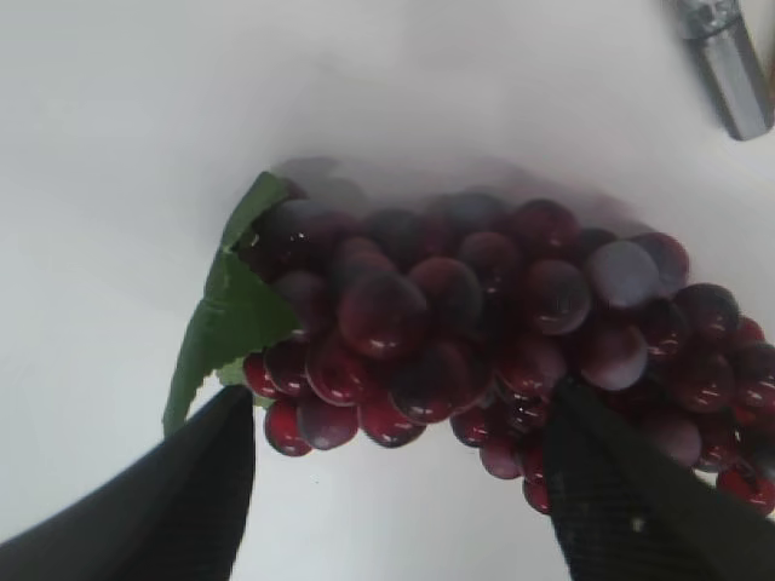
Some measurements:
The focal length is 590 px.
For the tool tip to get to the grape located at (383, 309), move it 3 mm to the left, 24 mm up and 5 mm forward.
